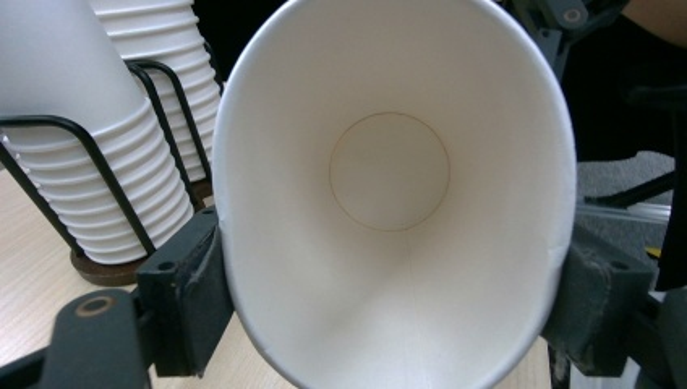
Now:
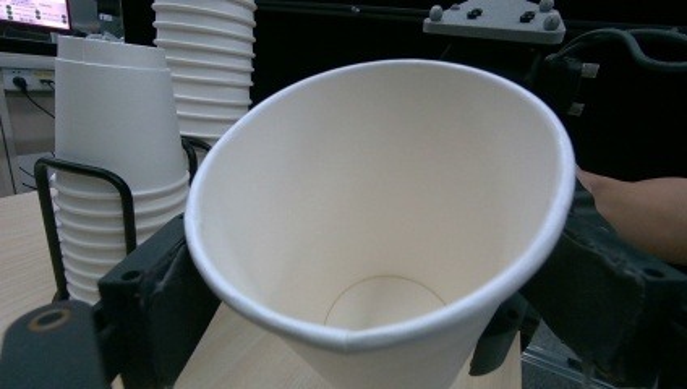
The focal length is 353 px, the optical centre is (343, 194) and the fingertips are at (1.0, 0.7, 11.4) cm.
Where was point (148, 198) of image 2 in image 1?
[111, 136]
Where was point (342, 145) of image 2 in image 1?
out of view
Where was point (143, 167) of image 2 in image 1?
[93, 104]
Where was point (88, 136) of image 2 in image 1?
[17, 83]
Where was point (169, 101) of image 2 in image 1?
[95, 23]
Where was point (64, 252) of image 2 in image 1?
[56, 211]
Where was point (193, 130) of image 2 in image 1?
[137, 50]
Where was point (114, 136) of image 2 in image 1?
[44, 76]
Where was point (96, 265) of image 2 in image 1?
[90, 215]
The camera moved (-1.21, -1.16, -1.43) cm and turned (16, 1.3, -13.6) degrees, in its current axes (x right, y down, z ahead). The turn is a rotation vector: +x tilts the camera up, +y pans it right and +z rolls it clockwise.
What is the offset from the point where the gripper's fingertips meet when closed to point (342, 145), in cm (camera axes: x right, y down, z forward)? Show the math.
In image 1: out of view, so can't triangulate
Depth ≈ 10.8 cm
Right of the camera = (x - centre x) × depth / focal length = (342 - 343) × 10.8 / 353 = 0.0 cm
Down from the camera = (y - centre y) × depth / focal length = (145 - 194) × 10.8 / 353 = -1.5 cm
From the fingertips = (right, down, depth) - fingertips = (0.0, -1.5, 10.8) - (1.0, 0.7, 11.4) = (-1.0, -2.2, -0.6) cm
Between the fingers? no
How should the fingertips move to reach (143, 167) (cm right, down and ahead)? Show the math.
In image 1: (93, 104)
Lens distortion: small
With the camera's turn undone = (93, 104) rotated by (-16, -1.3, 13.6) degrees = (110, 148)
Shift in x = 110 - 143 = -33 px
Pixels from centre = 110 - 343 = -233 px
Depth = (focal length × move right - pixels from centre × move ahead) / shift = (353 × (-1.21) - (-233) × (-1.43)) / (-33) = (-427.13 - 333.19) / (-33) = -760.32 / (-33) = 23.0 cm
Right of the camera ≈ -13.2 cm
Down from the camera ≈ -1.8 cm
From the fingertips = (right, down, depth) - fingertips = (-13.2, -1.8, 23.0) - (1.0, 0.7, 11.4) = (-14.2, -2.5, 11.6) cm
Between the fingers? no
